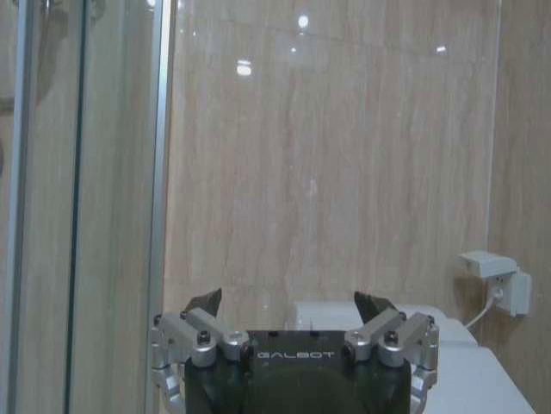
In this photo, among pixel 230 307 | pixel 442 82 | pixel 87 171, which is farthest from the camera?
pixel 442 82

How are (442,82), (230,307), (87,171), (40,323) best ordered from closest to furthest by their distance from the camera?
(40,323) → (87,171) → (230,307) → (442,82)

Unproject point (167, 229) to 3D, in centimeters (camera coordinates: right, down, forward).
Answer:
(-29.9, 4.0, 77.2)

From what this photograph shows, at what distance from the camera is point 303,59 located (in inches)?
33.92

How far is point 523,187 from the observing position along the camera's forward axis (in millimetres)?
857

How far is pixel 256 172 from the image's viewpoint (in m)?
0.825

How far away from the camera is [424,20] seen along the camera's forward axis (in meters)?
0.919

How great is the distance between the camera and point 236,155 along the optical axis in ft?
2.686

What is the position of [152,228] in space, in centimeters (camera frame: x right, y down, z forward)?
(-31.7, 3.4, 72.2)

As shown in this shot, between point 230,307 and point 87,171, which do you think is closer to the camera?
point 87,171

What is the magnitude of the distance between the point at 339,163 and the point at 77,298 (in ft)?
2.289

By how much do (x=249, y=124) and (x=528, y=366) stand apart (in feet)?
3.223

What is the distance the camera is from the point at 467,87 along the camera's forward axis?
0.933m

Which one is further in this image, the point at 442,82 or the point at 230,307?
the point at 442,82

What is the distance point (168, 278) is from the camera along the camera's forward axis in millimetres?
764

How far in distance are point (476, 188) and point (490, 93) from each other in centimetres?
25.7

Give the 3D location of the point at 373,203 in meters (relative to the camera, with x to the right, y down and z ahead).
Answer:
(0.303, -0.018, 0.873)

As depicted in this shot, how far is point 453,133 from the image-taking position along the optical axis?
3.011 ft

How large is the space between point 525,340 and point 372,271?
1.557 ft

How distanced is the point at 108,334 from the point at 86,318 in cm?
11.5

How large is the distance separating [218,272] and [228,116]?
1.118ft

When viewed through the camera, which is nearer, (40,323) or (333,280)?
(40,323)

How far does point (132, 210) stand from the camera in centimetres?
64.9
